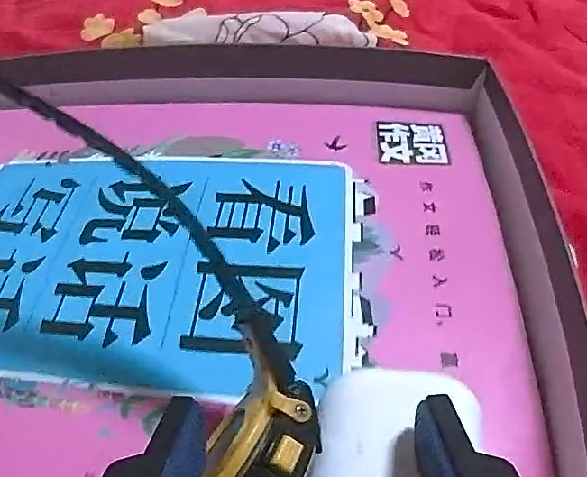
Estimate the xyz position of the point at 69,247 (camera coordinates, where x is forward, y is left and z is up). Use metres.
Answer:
(0.201, 0.086, -0.003)

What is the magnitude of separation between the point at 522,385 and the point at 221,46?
20.3 cm

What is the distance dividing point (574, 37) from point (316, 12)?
0.595 ft

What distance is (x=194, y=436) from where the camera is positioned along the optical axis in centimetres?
10.4

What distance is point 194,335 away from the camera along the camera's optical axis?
0.172 m

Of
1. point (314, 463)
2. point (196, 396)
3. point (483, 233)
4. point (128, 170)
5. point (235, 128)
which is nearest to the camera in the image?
point (314, 463)

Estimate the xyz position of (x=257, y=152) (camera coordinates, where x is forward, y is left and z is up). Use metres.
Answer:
(0.241, 0.016, 0.037)

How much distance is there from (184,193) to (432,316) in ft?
0.358

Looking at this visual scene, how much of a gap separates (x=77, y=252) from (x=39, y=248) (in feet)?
0.058

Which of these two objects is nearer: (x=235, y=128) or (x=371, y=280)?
(x=371, y=280)

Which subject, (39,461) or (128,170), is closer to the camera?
(39,461)

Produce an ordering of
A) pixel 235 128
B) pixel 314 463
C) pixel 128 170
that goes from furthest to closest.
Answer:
1. pixel 235 128
2. pixel 128 170
3. pixel 314 463

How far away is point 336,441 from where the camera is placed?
0.125 metres

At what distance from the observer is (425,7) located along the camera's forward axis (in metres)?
0.366

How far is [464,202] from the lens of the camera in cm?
21.4

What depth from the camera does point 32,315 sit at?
0.583 ft

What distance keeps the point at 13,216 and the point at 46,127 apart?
0.218 ft

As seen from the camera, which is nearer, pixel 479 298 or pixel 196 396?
pixel 196 396

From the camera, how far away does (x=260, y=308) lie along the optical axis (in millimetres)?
179

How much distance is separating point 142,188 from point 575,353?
0.173 metres

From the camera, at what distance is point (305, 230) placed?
205 millimetres

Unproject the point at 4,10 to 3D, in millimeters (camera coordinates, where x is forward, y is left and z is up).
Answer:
(391, 241, 192)

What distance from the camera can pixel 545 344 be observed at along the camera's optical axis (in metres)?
0.155
